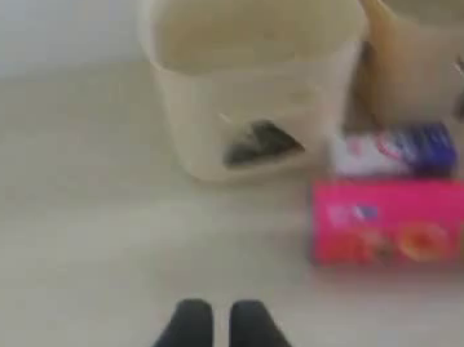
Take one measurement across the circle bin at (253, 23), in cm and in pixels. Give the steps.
Actual size ≈ 17.3 cm
Edge pixels: (156, 77), (363, 16)
Size in pixels = √((363 − 156)² + (77 − 16)²) = 216 px
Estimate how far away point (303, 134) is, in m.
0.545
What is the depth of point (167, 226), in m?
0.560
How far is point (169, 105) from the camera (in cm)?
52.6
